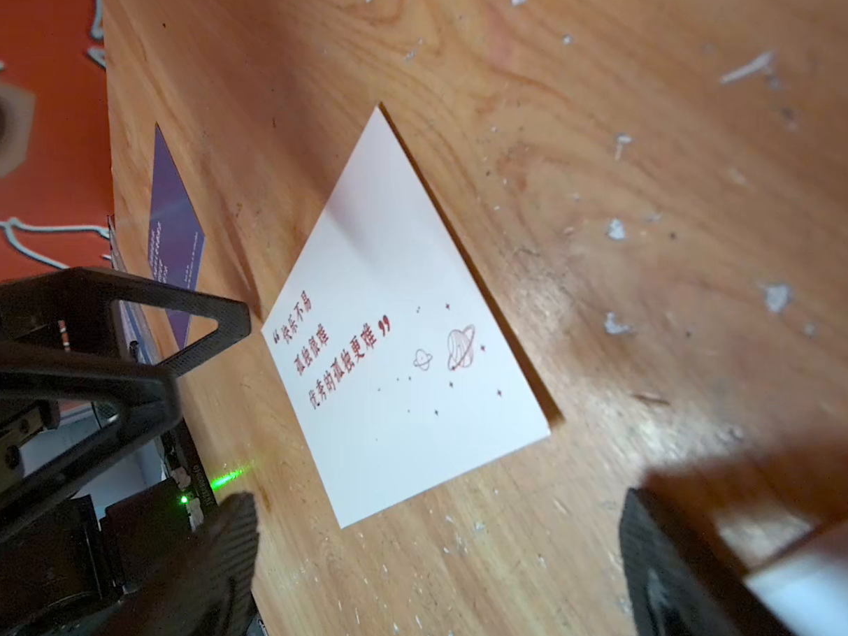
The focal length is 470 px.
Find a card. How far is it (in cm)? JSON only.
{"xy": [407, 387], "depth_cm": 15.3}
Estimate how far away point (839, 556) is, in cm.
7.1
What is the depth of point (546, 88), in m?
0.099
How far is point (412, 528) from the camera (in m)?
0.166
